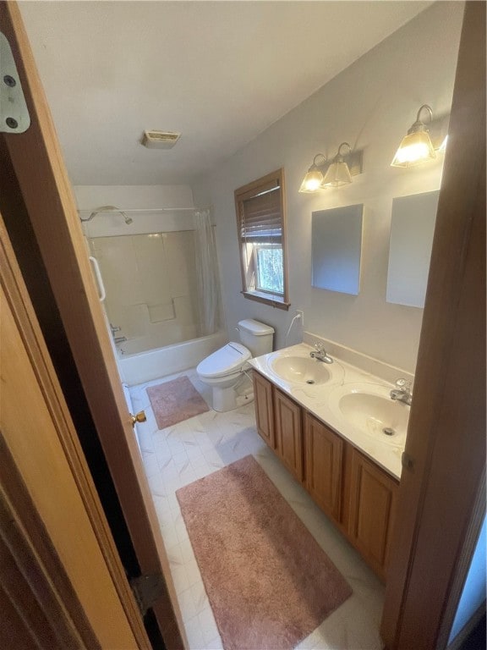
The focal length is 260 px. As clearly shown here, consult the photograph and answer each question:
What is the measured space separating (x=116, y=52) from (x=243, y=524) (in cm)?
232

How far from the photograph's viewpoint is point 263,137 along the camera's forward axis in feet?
6.07

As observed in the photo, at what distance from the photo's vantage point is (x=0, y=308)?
31 centimetres

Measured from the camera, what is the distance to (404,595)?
84cm

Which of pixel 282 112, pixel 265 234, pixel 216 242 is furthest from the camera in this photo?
pixel 216 242

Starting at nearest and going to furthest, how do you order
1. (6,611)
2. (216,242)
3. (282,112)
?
(6,611), (282,112), (216,242)

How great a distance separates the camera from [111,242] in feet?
10.0

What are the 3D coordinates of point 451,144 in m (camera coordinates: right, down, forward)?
(0.41, -0.36, 0.51)

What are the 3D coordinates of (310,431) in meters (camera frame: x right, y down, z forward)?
(0.35, 0.55, 1.32)

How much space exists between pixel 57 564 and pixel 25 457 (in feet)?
0.57

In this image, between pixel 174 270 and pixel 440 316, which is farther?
pixel 174 270

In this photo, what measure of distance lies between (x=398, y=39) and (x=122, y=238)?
294cm

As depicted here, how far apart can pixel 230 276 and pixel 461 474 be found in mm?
2522

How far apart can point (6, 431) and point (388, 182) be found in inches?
59.7

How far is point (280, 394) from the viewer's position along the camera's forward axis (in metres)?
1.50

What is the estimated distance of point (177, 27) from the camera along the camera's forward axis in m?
0.93

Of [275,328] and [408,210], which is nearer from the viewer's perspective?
[408,210]

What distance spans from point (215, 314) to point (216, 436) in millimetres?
1609

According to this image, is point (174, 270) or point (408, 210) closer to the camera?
point (408, 210)

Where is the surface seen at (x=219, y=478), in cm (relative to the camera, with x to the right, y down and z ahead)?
(-16, 105, 175)

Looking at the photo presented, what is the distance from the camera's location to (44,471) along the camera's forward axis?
352mm

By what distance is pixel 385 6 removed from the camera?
91 cm

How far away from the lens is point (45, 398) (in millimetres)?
379
